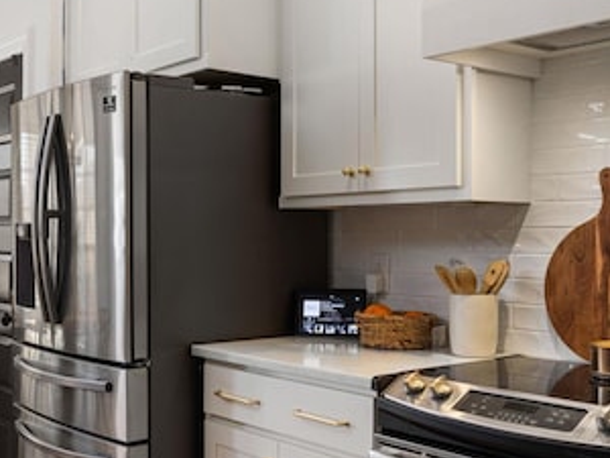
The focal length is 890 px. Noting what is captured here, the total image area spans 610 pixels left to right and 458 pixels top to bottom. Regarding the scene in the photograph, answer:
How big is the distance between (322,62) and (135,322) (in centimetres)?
101

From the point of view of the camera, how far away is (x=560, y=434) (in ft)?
5.73

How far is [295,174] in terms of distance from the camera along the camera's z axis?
9.66 ft

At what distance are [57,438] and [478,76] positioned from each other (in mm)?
1795

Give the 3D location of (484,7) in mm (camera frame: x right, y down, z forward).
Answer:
(420, -518, 2108)

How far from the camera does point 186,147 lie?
2.82 meters

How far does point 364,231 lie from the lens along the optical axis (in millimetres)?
3138

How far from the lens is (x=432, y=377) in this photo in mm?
2194

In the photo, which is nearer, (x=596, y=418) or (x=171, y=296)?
(x=596, y=418)

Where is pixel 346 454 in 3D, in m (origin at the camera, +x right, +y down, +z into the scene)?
(0.11, 0.58, 2.29)

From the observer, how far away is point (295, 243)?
10.2 ft

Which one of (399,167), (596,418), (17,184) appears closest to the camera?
(596,418)

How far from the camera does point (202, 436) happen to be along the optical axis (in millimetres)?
2832

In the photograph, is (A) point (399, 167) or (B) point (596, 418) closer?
(B) point (596, 418)

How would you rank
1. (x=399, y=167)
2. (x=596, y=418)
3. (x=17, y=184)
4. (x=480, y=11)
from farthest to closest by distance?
(x=17, y=184) > (x=399, y=167) > (x=480, y=11) > (x=596, y=418)

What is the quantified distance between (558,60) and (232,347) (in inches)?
50.7

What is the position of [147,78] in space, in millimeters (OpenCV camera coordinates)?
(-489, -465, 2750)

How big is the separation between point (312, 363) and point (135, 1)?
5.13ft

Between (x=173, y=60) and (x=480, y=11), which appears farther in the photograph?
(x=173, y=60)

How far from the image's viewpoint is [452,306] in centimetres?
262

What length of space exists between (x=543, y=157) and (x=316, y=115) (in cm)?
73

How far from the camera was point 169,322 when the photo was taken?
9.09 feet

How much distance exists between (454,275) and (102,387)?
114cm
